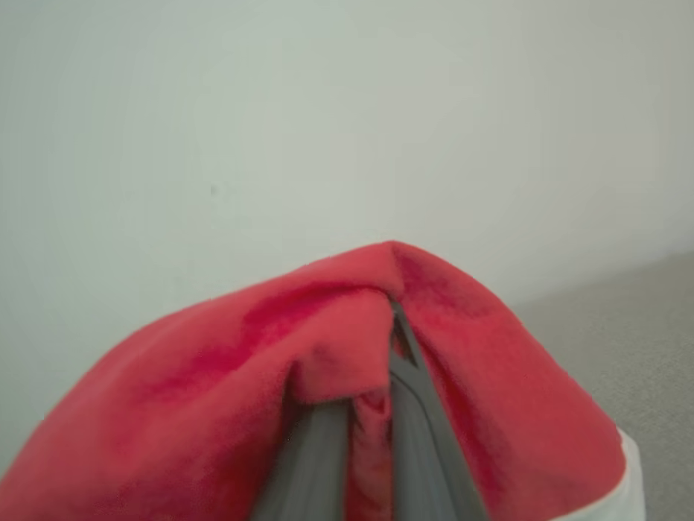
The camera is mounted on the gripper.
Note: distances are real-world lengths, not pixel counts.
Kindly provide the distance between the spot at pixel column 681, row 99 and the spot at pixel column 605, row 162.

18.7 centimetres

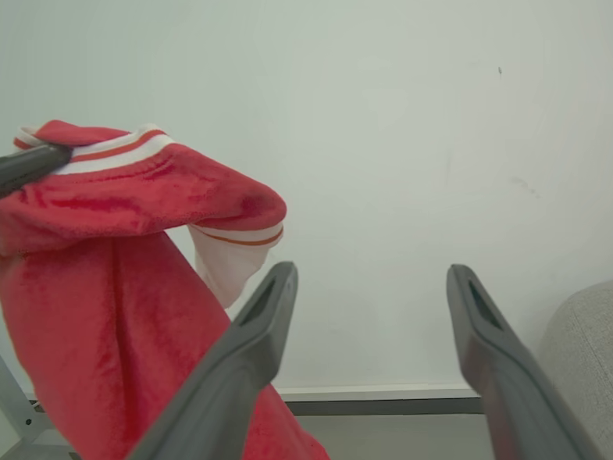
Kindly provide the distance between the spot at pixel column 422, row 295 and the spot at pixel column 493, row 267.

12.7 centimetres

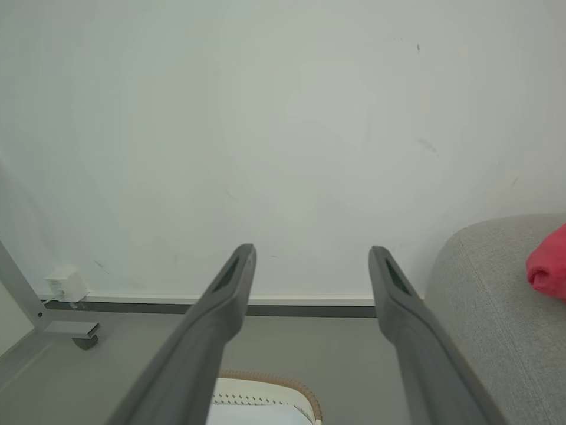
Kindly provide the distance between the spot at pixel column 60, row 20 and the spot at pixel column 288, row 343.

83.2 centimetres

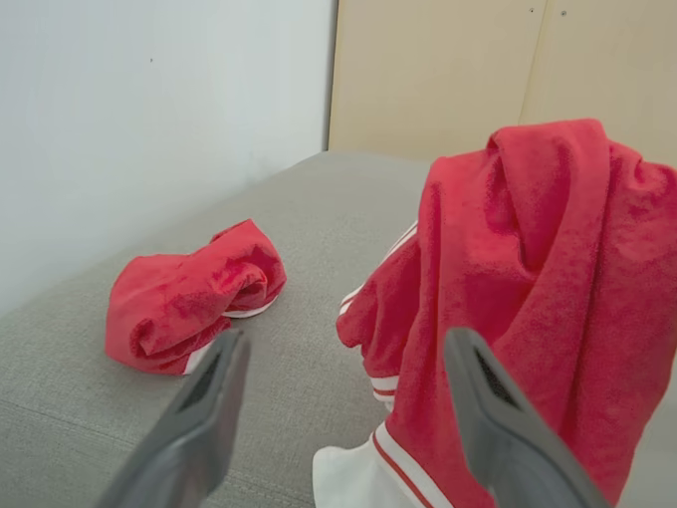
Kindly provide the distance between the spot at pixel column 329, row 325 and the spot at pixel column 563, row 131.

29.7 centimetres

